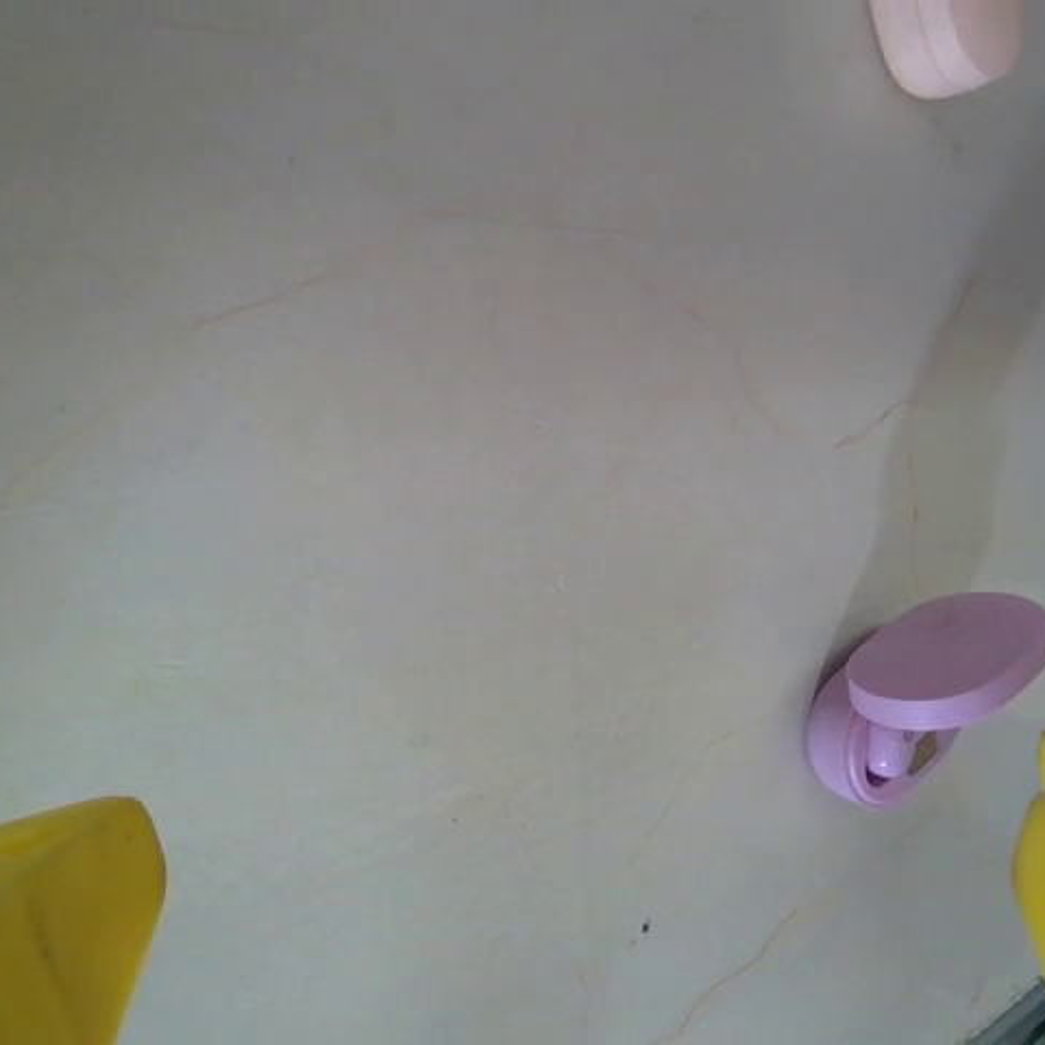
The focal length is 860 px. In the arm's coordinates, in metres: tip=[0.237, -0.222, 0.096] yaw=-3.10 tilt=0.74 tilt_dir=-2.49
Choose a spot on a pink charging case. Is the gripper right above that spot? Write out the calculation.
Pink charging case: at (945, 665)
Spot straight below the gripper: (321, 694)
Gap right in the image ≈ 0.144 m
Gap up in the image ≈ -0.008 m (as if seen from straight overhead; perspective puts the point's pixel above the landing spot)
Image right, in the arm's axes = (cos(yaw), sin(yaw)) = (cos(-3.10), sin(-3.10)) = (-0.999, -0.042)
Image up, in the arm's axes = (-sin(yaw), cos(yaw)) = (0.042, -0.999)
Move = gap right × image right + gap up × image up = 0.144 × (-0.999, -0.042) + (-0.008) × (0.042, -0.999) = (-0.144, 0.002) m
New position = tip + move = (0.237, -0.222) + (-0.144, 0.002) = (0.093, -0.220) m
Length of the move = √((-0.144)² + 0.002²) = 0.144 m
Lined up (within 0.02 m)? 0.144 ≥ 0.02, so no
